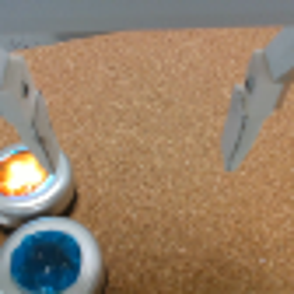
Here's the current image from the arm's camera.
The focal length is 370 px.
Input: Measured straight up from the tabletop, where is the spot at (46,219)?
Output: 3.9 cm
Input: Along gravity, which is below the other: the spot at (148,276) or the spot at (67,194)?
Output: the spot at (148,276)
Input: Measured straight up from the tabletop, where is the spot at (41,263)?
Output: 4.4 cm
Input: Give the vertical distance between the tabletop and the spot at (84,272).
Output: 3.8 cm
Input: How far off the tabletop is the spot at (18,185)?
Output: 4.1 cm
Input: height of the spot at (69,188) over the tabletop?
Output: 2.9 cm
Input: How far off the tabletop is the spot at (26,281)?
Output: 4.2 cm
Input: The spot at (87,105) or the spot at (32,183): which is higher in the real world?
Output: the spot at (32,183)
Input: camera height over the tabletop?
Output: 26.2 cm
